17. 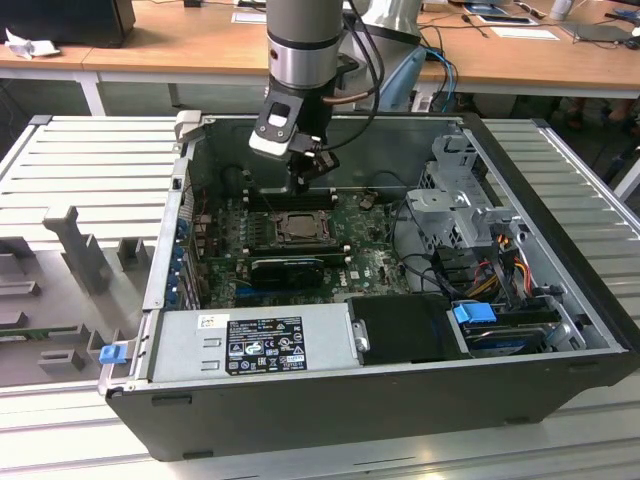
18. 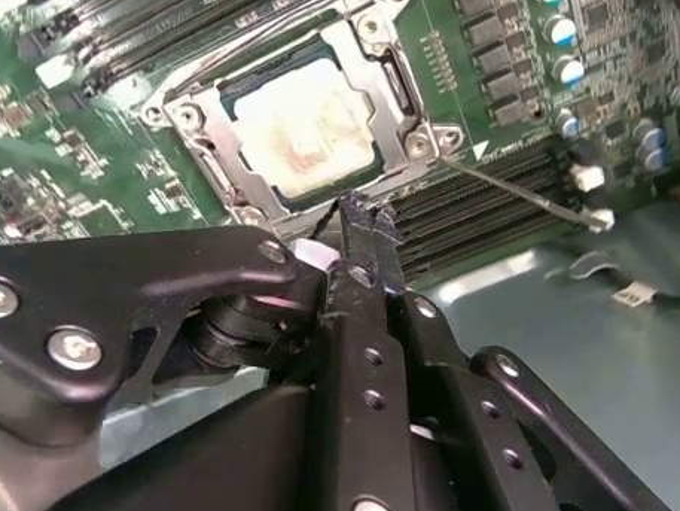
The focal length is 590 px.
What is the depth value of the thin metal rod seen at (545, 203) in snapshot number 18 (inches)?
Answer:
9.3
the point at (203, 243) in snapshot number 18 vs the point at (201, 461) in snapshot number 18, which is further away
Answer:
point at (203, 243) in snapshot number 18
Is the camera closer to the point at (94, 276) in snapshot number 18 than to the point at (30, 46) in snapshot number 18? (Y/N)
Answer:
Y
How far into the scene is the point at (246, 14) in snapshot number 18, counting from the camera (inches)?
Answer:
7.6
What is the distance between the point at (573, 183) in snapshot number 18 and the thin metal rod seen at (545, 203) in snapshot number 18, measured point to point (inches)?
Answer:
0.6
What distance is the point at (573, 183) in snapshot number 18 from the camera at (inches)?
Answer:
8.8
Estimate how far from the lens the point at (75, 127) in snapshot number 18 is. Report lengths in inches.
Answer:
8.3
